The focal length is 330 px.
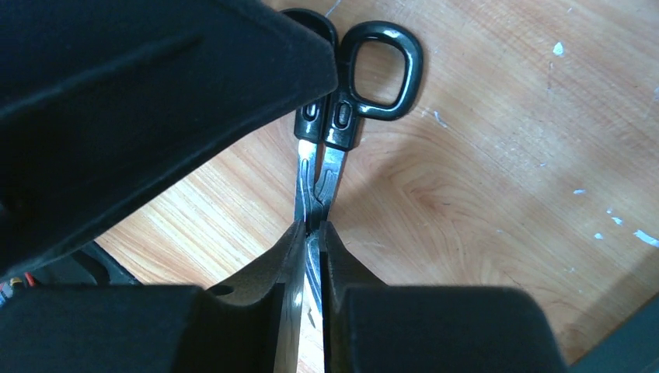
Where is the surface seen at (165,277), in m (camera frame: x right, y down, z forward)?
(-0.100, 0.058, 0.207)

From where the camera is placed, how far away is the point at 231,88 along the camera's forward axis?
0.072m

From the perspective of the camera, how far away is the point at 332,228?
13.1 centimetres

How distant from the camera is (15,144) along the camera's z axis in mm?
55

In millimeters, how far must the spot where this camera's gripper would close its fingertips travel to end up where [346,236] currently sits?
16

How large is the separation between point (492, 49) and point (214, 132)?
0.091m

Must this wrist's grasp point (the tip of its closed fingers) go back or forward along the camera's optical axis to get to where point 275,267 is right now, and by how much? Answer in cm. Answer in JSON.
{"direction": "back", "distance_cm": 5.9}

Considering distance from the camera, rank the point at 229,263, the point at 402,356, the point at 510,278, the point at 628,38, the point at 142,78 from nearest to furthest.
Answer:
the point at 402,356
the point at 142,78
the point at 628,38
the point at 510,278
the point at 229,263

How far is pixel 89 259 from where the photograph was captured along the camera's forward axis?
0.224 m

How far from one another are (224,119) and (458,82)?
0.266ft

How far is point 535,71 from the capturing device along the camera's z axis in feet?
0.346

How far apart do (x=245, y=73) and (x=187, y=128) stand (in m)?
0.017

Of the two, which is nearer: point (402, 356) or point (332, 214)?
point (402, 356)

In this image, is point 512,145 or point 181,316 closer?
point 181,316

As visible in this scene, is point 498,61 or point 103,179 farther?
point 498,61

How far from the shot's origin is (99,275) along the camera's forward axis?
22.2 cm

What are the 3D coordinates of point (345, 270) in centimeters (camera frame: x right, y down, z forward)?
(0.5, 2.3, 8.8)

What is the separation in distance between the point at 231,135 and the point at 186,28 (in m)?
0.023

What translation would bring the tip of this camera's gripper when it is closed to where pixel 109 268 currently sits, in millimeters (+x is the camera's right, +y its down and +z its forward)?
(-141, 38, 76)

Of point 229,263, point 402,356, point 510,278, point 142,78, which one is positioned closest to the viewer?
point 402,356

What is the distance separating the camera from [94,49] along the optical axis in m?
0.056

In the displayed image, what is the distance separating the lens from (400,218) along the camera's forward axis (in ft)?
0.457

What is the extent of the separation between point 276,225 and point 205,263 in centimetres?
5.8

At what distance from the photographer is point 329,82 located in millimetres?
86

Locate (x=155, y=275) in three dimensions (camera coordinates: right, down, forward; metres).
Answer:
(-0.108, 0.058, 0.210)

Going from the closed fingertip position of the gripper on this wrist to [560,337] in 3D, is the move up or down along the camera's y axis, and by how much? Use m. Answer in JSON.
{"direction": "down", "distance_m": 0.042}

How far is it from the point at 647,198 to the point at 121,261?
0.267 meters
